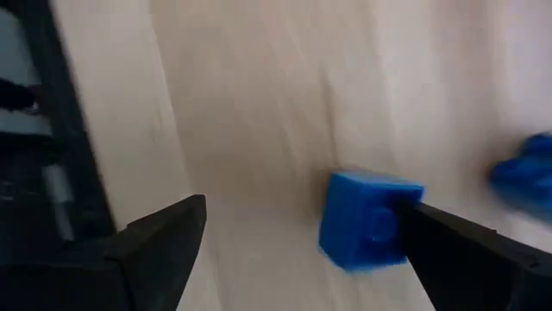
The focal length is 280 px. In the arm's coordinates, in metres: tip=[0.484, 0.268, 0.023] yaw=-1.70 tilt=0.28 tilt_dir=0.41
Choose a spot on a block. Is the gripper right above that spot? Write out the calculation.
Block: pixel (369, 215)
Where the gripper would land: (308, 191)
Offset right in the picture ≈ 0.023 m
Offset up in the picture ≈ -0.001 m
Picture right, in the arm's axes = (cos(yaw), sin(yaw)) = (cos(-1.70), sin(-1.70)) = (-0.129, -0.992)
Picture up, in the arm's axes = (-sin(yaw), cos(yaw)) = (0.992, -0.129)
Move = offset right · picture right + offset up · picture up = 0.023 · (-0.129, -0.992) + (-0.001) · (0.992, -0.129) = (-0.004, -0.023) m
Goal = tip + move = (0.484, 0.268) + (-0.004, -0.023) = (0.480, 0.245) m
Distance to move = √((-0.004)² + (-0.023)²) = 0.023 m
Lined up (within 0.02 m)? 0.023 ≥ 0.02, so no
